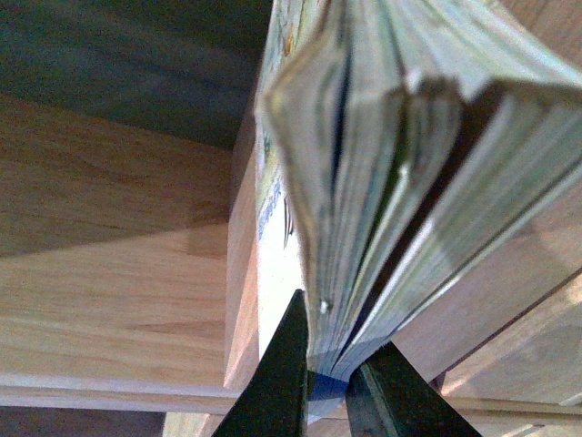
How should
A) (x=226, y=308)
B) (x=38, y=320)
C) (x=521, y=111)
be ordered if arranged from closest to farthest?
(x=521, y=111) < (x=38, y=320) < (x=226, y=308)

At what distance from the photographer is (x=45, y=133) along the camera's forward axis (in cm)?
36.4

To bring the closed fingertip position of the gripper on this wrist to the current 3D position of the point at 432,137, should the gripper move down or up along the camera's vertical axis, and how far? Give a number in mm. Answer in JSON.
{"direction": "up", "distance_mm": 37}

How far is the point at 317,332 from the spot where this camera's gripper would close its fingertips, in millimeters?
24

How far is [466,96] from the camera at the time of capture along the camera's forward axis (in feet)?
0.213

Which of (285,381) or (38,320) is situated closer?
(285,381)

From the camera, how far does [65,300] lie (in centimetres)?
24.1

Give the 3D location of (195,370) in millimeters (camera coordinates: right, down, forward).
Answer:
(-63, 97, 237)

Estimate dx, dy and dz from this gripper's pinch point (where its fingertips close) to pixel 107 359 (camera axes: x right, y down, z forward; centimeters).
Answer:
(-12.2, 6.2, 12.2)

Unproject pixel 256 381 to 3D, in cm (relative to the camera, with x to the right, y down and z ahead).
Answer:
(-0.6, 2.9, 6.7)

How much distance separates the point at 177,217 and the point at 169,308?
101 mm

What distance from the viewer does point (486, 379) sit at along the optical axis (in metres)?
0.265

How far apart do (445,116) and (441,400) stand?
5.1cm

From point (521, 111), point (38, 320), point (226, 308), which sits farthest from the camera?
point (226, 308)

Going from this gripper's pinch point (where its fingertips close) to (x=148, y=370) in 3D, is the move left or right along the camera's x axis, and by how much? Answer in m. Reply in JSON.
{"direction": "left", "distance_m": 0.097}

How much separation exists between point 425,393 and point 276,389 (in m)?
0.027

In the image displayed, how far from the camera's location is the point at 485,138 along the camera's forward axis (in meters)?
0.064

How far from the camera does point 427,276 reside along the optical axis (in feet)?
0.233

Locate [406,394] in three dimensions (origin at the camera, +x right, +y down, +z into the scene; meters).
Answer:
(0.021, 0.031, 0.066)

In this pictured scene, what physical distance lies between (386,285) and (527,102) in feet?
0.135

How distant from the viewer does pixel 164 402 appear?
23.1cm

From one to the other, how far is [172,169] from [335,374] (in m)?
0.350

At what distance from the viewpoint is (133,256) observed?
28.7cm

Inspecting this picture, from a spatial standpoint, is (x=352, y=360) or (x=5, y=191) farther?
(x=5, y=191)

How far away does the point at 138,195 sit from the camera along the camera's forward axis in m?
0.342

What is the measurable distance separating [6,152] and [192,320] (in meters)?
0.237
